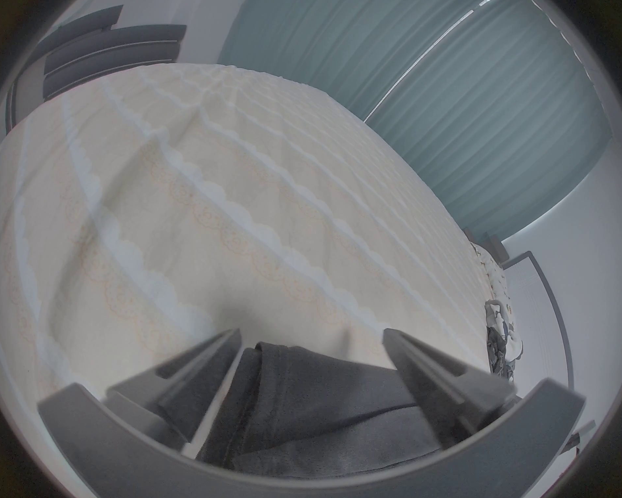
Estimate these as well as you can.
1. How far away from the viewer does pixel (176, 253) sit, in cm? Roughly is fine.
9
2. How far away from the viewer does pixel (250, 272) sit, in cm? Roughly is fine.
11
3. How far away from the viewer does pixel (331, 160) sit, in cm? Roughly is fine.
26
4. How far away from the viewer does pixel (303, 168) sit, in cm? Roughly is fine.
20
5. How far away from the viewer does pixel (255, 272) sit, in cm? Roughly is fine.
11
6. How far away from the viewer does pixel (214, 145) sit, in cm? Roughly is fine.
15
